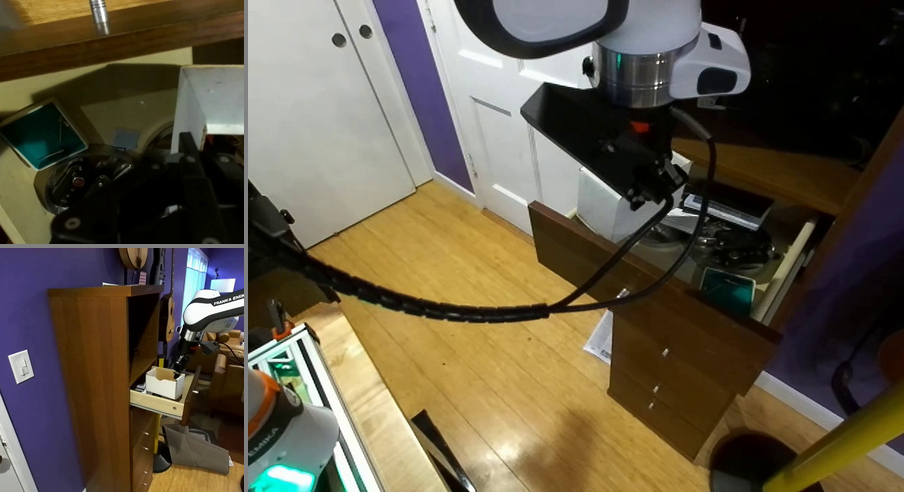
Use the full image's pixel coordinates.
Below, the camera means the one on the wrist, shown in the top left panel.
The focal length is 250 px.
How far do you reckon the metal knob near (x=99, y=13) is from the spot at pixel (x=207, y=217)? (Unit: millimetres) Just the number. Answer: 162
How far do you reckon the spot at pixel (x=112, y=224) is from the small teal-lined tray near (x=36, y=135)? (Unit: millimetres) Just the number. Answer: 226
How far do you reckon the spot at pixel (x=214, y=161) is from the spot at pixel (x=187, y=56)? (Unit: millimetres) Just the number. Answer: 167
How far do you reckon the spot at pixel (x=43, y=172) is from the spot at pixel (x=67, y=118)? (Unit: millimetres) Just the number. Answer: 90
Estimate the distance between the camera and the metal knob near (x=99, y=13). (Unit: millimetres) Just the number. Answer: 187
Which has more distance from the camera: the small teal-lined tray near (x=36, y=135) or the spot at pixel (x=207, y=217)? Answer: small teal-lined tray near (x=36, y=135)
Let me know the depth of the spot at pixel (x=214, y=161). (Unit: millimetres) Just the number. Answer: 122
